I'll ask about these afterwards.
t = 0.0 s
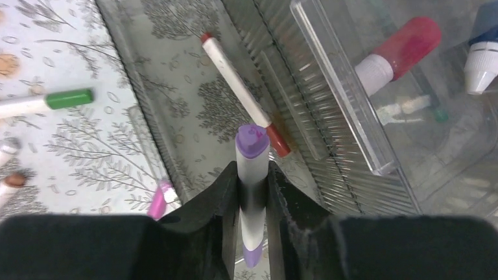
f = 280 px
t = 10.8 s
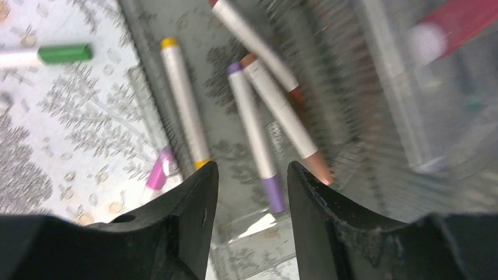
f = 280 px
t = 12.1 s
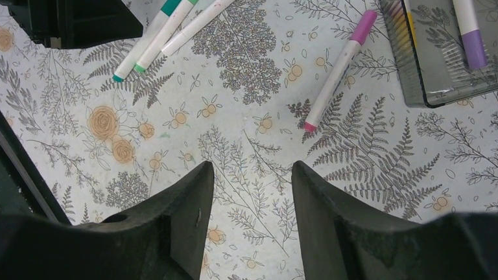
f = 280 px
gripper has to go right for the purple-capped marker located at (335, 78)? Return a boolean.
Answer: true
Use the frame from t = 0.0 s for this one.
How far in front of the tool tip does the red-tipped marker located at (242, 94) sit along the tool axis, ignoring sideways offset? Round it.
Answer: about 9cm
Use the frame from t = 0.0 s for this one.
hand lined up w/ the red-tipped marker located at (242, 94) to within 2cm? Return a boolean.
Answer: false
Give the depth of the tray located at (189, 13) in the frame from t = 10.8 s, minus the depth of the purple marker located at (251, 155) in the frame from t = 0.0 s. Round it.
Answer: 11cm
